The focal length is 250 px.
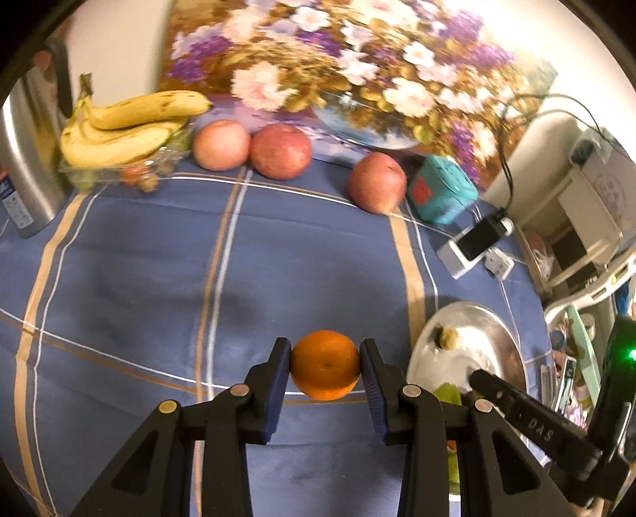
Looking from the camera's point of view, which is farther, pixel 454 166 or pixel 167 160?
pixel 454 166

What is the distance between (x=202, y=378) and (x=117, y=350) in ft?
0.270

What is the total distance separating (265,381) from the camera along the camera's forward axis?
84 millimetres

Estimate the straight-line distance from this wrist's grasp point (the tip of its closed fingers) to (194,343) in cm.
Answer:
11.4

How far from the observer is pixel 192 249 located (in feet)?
0.687

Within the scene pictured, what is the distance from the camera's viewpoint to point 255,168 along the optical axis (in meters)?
0.279

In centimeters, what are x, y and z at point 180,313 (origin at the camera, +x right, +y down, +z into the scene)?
(-12.0, 2.9, 18.1)

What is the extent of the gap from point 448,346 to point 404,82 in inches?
13.46

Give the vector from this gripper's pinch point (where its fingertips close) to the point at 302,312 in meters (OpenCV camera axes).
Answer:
(-0.017, -0.005, 0.086)

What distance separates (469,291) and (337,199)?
229 millimetres

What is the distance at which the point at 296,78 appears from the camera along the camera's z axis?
0.233m

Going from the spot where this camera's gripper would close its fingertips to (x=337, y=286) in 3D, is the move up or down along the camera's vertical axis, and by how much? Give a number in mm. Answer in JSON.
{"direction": "up", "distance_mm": 27}

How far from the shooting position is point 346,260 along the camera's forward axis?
0.256 m

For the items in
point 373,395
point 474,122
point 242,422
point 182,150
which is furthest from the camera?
point 474,122

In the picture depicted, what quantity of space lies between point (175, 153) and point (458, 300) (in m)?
0.388

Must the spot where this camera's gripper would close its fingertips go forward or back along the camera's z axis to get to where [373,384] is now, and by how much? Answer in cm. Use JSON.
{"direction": "back", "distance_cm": 3.9}

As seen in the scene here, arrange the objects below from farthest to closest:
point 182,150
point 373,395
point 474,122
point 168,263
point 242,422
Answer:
point 474,122 → point 182,150 → point 168,263 → point 373,395 → point 242,422

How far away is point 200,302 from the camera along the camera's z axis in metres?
0.191

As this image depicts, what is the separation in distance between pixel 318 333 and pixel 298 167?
221 mm

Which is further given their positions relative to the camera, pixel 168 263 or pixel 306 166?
pixel 306 166

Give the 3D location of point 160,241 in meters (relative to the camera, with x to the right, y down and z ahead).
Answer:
(-0.160, -0.038, 0.202)

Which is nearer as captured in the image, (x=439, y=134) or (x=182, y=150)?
(x=182, y=150)

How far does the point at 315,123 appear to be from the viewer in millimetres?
287

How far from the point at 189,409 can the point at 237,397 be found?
0.021 metres

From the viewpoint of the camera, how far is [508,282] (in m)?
0.362

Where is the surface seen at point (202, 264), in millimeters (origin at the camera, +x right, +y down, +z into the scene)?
(-111, -14, 206)

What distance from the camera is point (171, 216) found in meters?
0.217
